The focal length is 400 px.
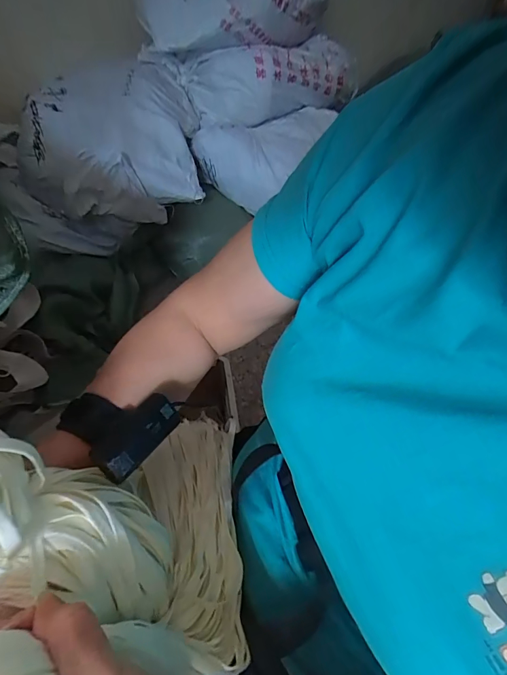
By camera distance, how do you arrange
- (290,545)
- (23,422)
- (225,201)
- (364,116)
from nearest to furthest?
(364,116), (290,545), (23,422), (225,201)

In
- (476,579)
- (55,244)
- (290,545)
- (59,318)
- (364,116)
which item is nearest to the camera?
(476,579)

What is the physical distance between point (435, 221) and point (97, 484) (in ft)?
0.89

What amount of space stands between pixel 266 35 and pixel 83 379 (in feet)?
3.69

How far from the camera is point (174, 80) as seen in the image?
1.25 meters

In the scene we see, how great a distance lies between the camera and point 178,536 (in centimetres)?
33.9

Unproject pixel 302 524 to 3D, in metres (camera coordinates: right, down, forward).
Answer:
(0.039, 0.149, 0.316)

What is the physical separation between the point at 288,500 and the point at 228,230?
3.975 ft

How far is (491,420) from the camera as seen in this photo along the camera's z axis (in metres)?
0.17

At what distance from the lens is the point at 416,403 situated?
19.7 centimetres

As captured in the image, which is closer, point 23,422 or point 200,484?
point 200,484

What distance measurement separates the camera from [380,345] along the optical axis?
0.21 meters

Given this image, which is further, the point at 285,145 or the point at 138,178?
the point at 285,145

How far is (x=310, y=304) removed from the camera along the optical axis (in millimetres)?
265

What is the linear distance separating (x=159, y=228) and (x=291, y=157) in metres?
0.54

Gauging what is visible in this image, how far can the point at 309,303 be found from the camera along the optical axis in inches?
10.44

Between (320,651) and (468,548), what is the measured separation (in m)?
0.17

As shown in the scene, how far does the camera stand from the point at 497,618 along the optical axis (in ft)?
0.53

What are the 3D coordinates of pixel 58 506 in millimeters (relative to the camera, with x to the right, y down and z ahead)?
(-120, 104, 245)

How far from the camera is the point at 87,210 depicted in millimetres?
1142

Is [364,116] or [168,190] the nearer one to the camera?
[364,116]

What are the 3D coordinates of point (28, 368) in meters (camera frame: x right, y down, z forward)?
(-0.540, 0.074, 0.959)

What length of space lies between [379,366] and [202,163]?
4.348 ft
